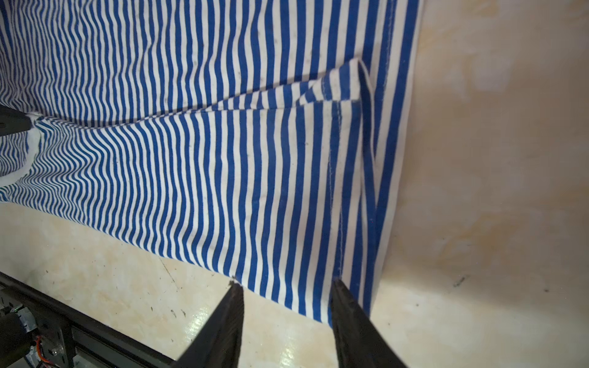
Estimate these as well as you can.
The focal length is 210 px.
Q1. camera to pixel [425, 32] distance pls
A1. 9.6 centimeters.

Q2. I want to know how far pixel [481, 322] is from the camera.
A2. 10.4 centimeters.

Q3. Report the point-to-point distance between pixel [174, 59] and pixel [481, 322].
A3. 23.8 centimeters.

